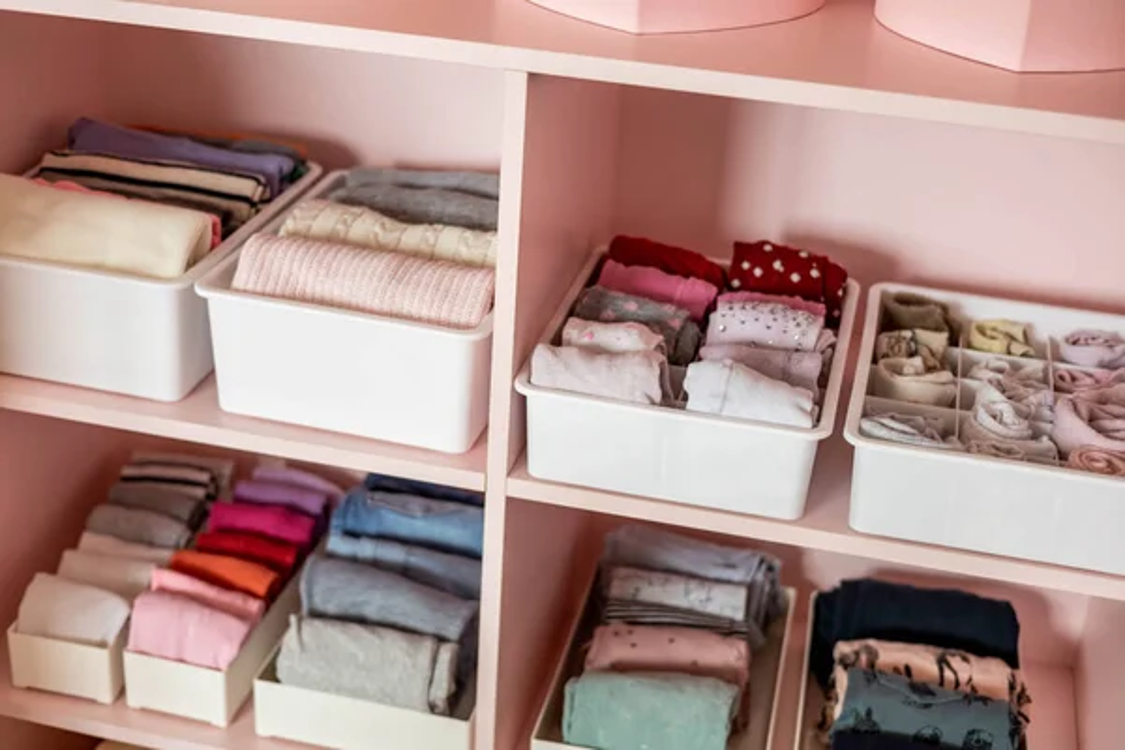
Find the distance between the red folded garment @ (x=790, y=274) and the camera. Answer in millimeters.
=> It's roughly 1957 mm from the lens.
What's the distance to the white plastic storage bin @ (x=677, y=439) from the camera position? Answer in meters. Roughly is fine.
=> Somewhere near 1.81 m.
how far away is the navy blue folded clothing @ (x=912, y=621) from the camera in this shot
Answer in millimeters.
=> Looks like 2109 mm.
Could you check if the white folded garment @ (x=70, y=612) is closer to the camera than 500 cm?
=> Yes
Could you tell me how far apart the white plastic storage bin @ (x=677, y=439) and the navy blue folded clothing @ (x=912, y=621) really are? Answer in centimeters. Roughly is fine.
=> Best guess: 42 cm.
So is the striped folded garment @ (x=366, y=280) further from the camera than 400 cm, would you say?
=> No
